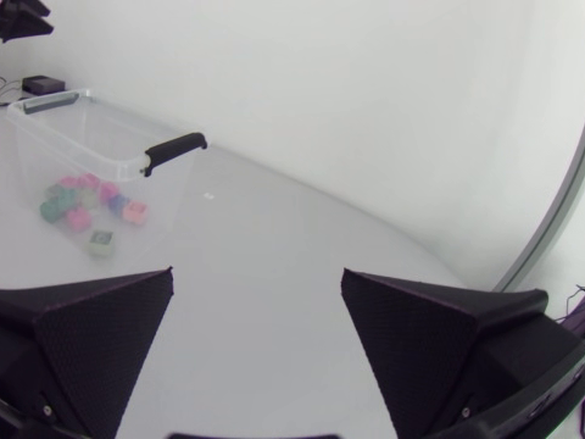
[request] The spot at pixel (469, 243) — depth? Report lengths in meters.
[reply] 0.764 meters
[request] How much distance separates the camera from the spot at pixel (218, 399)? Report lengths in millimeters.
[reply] 237 millimeters
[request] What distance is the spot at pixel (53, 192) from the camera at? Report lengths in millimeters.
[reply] 262 millimeters
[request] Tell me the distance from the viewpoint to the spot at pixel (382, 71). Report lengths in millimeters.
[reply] 609 millimeters
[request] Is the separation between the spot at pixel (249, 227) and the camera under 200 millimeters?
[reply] no
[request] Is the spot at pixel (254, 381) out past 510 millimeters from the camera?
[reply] no
